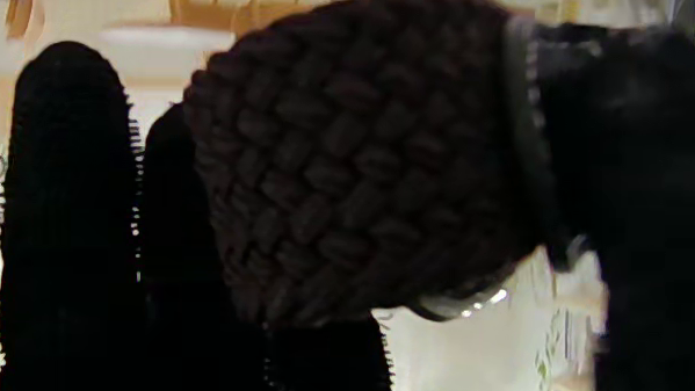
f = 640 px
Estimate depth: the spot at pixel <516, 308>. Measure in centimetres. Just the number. 108.8
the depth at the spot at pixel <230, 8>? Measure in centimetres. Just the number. 68.1
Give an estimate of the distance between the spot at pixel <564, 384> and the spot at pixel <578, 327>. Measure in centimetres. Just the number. 10.3
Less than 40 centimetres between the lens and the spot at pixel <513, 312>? No
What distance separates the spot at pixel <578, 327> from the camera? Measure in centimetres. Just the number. 123.8
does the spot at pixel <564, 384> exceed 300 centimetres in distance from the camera No
